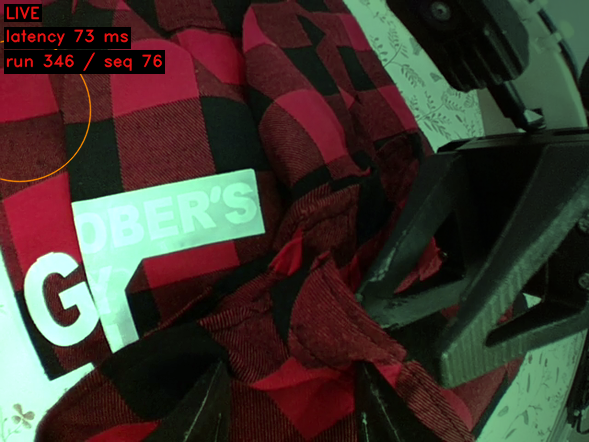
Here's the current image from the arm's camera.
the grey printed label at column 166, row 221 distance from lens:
118 millimeters
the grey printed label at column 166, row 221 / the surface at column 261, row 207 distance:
40 millimeters
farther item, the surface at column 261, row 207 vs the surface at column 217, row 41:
The surface at column 217, row 41
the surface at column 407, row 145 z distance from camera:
175 millimeters
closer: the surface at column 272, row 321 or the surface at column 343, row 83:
The surface at column 272, row 321
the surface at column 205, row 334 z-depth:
95 millimeters
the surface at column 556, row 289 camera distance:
80 millimeters
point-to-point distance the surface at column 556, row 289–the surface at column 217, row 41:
199 millimeters
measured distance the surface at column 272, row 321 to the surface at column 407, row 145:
131 millimeters
